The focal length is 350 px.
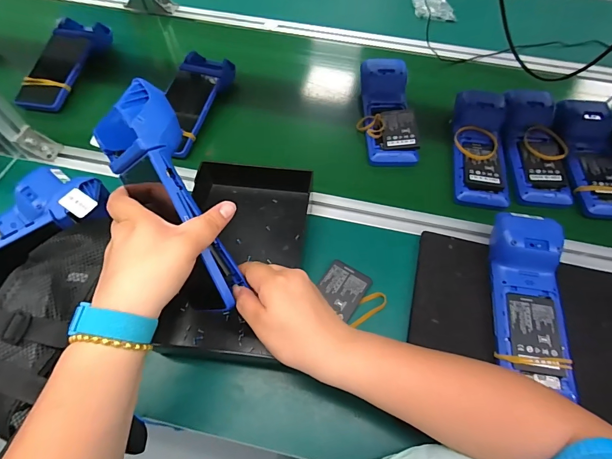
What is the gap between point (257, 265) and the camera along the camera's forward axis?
0.357 meters

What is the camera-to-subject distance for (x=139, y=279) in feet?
0.944

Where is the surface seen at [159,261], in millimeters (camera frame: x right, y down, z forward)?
(-118, 26, 295)

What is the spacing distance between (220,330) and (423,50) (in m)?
0.626

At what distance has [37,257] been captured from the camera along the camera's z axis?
0.447m

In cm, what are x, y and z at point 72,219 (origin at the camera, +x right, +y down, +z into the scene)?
(-28.1, -1.2, 44.6)

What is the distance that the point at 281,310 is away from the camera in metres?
0.315

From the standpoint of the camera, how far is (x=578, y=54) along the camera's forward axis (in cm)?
66.0

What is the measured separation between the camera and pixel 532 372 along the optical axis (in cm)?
37.7

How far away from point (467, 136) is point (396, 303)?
0.317m

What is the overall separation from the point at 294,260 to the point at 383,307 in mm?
133

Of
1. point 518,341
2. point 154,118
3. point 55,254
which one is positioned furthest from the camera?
point 55,254

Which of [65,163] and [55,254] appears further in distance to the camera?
[65,163]

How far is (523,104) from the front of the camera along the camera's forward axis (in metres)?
0.556

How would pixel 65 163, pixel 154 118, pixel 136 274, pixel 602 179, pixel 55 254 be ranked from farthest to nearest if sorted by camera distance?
pixel 65 163 → pixel 602 179 → pixel 55 254 → pixel 154 118 → pixel 136 274

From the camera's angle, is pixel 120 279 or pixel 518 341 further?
pixel 518 341

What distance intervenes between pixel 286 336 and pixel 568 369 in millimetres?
321

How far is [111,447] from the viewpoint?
11.07 inches

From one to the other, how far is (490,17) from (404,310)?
0.619 meters

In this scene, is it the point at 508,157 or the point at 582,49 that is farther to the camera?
the point at 582,49

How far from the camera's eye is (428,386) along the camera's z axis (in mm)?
292

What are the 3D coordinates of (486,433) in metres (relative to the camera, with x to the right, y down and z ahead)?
(0.150, 0.169, 0.282)

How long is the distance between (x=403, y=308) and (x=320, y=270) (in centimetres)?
11.8
